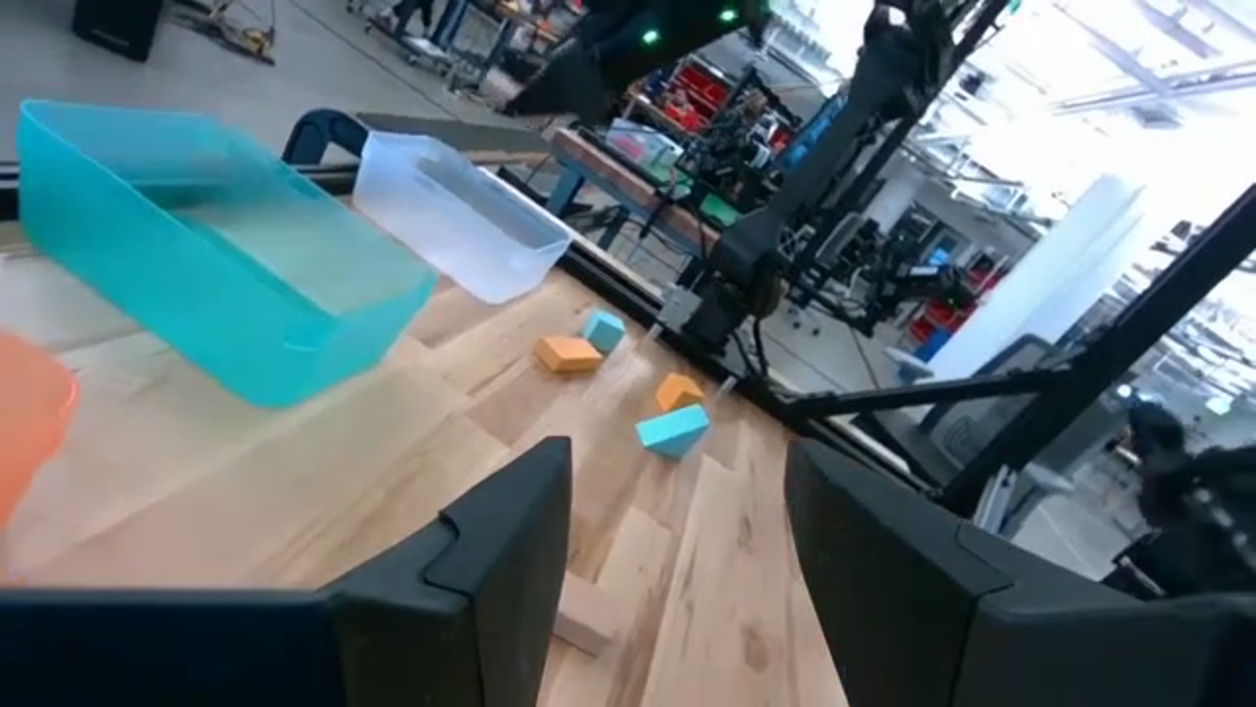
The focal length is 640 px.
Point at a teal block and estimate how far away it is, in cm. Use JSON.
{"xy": [670, 433], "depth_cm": 52.1}
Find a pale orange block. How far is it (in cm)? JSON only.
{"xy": [591, 617], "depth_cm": 31.4}
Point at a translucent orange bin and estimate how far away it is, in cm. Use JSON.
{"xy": [36, 381], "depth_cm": 20.0}
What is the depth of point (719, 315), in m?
0.75
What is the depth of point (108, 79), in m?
2.37
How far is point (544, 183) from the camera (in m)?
2.55
